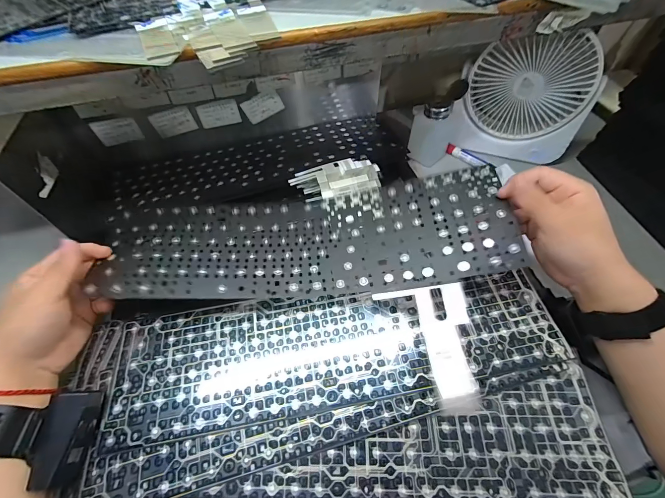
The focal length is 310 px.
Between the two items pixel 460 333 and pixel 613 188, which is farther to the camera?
pixel 613 188

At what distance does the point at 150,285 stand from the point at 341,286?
0.185 metres

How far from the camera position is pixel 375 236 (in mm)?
329

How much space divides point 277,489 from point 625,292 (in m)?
0.335

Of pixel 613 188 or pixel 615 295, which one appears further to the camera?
pixel 613 188

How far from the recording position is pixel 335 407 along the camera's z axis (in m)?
0.273

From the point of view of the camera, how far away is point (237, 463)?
25.5cm

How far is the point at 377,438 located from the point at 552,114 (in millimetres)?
518

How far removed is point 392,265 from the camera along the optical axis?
31.0 cm

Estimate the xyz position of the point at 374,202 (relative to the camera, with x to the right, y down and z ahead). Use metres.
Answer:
(0.048, -0.052, 0.347)

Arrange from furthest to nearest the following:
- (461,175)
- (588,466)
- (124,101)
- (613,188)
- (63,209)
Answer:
(613,188) > (124,101) > (63,209) > (461,175) > (588,466)

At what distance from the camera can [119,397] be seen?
285 millimetres

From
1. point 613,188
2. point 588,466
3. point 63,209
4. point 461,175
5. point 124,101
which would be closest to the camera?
point 588,466

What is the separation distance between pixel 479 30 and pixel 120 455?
0.521 meters

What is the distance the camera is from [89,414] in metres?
0.265

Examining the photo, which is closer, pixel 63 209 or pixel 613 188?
pixel 63 209

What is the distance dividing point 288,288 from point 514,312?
0.745 feet

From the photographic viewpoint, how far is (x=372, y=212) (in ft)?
1.123

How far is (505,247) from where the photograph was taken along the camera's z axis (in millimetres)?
286

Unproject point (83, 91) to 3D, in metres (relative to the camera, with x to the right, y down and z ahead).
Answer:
(-0.224, -0.142, 0.276)

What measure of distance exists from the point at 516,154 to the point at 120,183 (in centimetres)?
64.9

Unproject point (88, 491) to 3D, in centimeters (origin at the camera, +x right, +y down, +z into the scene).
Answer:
(-19.7, 19.6, 24.8)

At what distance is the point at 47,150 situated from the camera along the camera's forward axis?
38.1 cm
